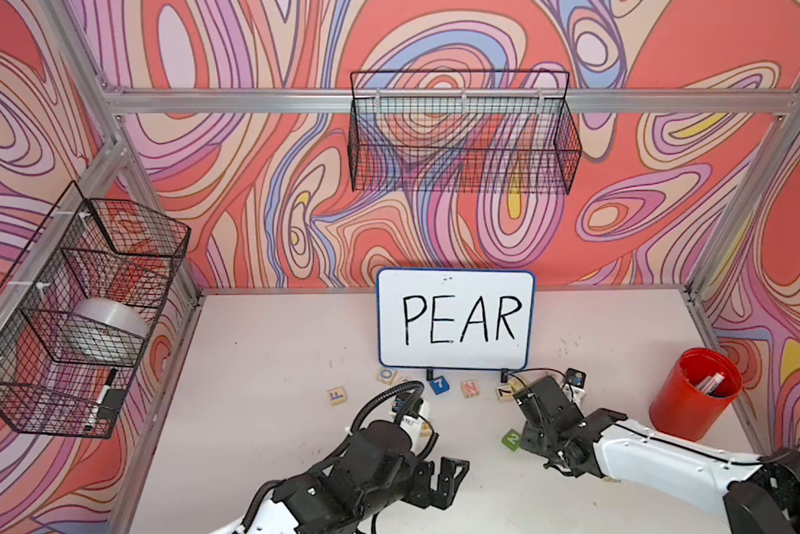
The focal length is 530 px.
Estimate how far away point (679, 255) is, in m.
1.208
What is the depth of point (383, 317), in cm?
102.5
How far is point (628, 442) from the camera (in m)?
0.605
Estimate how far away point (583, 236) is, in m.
1.163
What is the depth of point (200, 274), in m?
1.223
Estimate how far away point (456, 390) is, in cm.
105.5
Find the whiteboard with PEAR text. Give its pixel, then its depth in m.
(444, 319), 1.026 m
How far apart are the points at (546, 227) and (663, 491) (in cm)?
70.8
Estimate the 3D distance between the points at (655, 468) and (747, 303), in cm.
69.8
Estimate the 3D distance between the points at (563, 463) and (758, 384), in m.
0.618
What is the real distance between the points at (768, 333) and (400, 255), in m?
0.758
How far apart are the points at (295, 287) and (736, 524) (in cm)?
101.9
